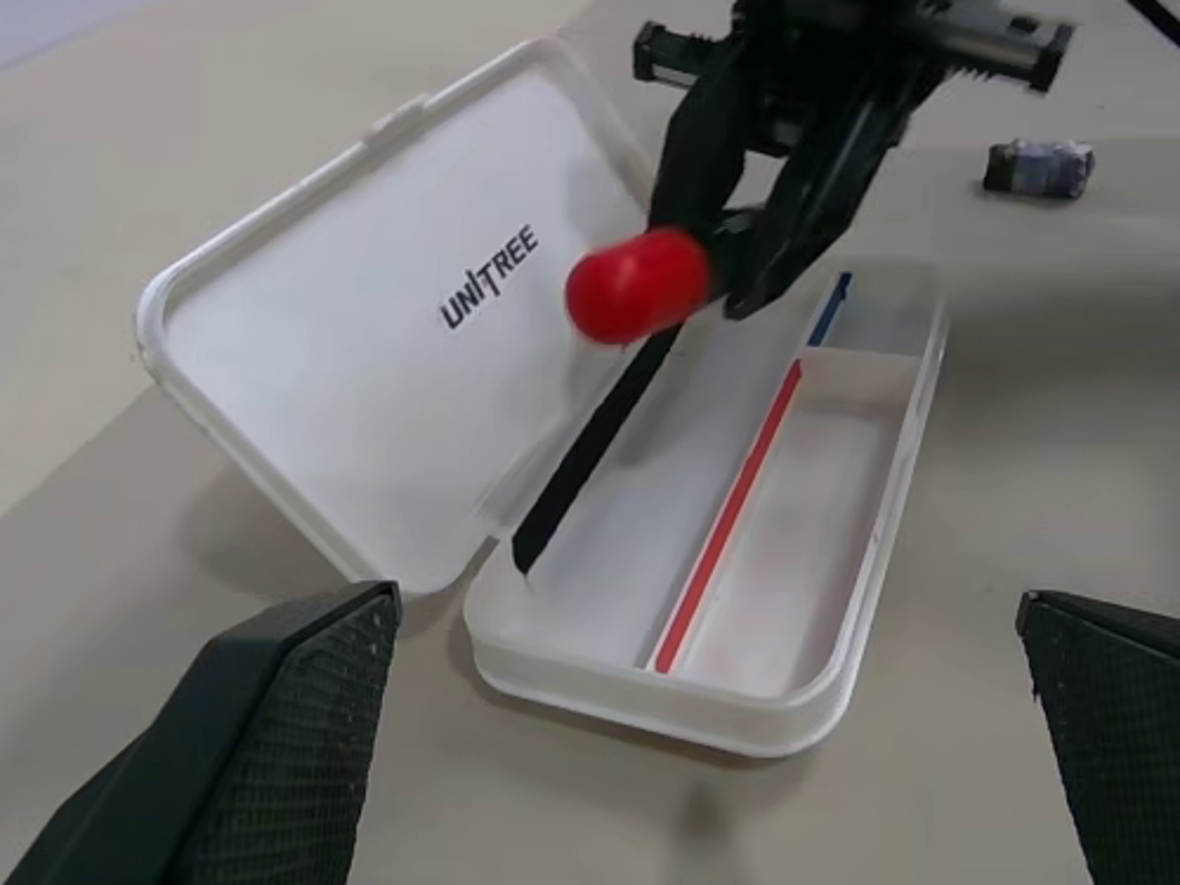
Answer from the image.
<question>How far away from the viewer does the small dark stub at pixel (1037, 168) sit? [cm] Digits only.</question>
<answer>36.3</answer>
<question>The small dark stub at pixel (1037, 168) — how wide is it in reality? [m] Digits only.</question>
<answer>0.022</answer>
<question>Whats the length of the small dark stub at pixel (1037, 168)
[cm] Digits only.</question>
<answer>3.9</answer>
